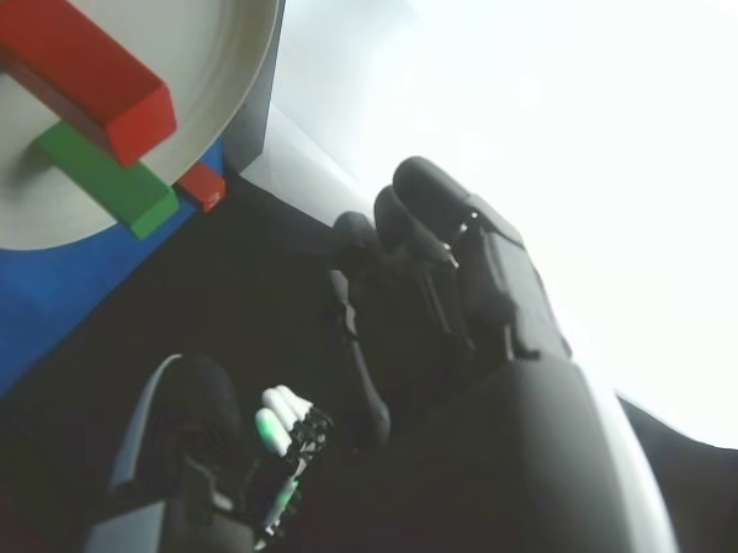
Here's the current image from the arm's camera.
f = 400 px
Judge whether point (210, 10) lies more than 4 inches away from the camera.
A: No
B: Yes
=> B
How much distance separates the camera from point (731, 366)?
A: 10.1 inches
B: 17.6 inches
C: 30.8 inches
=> B
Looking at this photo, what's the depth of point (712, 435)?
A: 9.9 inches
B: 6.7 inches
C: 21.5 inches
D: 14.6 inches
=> C
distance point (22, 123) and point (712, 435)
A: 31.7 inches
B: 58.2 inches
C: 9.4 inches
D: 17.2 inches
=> A
